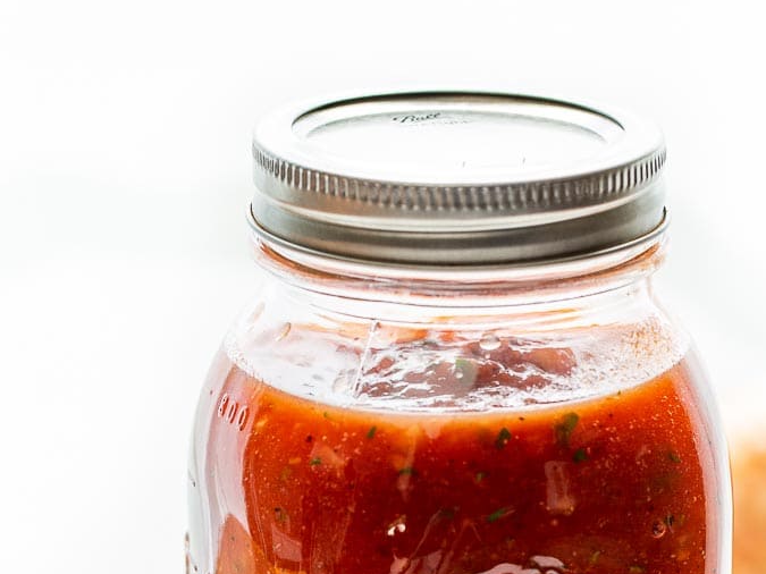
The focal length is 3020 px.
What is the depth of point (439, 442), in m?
0.517
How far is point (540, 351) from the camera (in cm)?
53.2
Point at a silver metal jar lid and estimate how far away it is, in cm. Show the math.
Position in the image: (456, 180)
Edge pixels: (257, 177), (661, 180)
Size in pixels = sqrt((661 - 257)**2 + (180 - 177)**2) = 404 px
True size ~ 7.0 cm
Distance = focal length * true size / size in pixels = 3020 * 7.0 / 404 = 52.3 cm
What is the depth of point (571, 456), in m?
0.520
